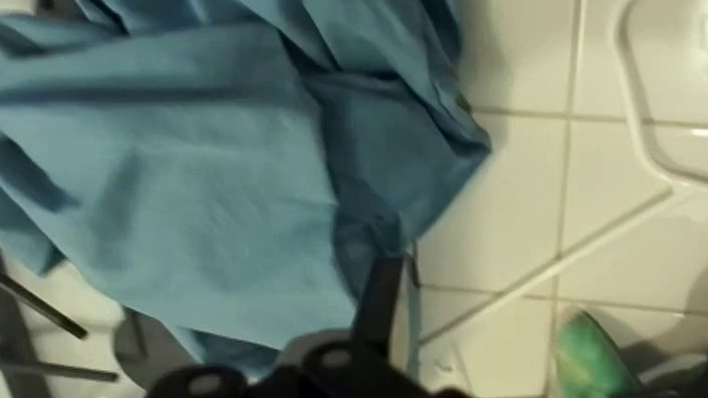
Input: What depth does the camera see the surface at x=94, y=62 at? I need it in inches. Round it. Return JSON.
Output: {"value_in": 13}
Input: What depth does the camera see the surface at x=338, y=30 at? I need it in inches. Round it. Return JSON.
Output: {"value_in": 13}
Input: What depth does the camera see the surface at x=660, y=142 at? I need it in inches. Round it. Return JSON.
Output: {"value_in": 14}
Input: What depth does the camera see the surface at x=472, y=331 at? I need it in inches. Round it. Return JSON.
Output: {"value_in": 17}
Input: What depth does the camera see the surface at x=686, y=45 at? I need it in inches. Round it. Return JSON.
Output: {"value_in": 13}
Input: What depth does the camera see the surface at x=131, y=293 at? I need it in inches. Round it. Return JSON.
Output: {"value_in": 15}
